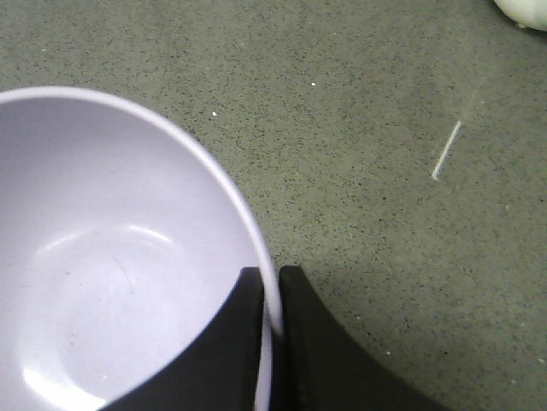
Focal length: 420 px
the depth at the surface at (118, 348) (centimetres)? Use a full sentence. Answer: Seen from the camera, the surface at (118, 348) lies at a depth of 15.2 cm.
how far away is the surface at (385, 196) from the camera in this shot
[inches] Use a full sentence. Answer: From the viewpoint of this photo, the surface at (385, 196) is 16.2 in away.
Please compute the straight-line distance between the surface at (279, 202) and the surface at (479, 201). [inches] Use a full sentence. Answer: In the real scene, the surface at (279, 202) and the surface at (479, 201) are separated by 7.5 in, point to point.
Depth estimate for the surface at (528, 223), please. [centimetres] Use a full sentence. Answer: From where the picture was taken, the surface at (528, 223) is about 39.3 cm away.
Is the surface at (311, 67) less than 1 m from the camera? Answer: yes
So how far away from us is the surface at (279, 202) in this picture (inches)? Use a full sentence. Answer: In this image, the depth of the surface at (279, 202) is roughly 16.2 in.
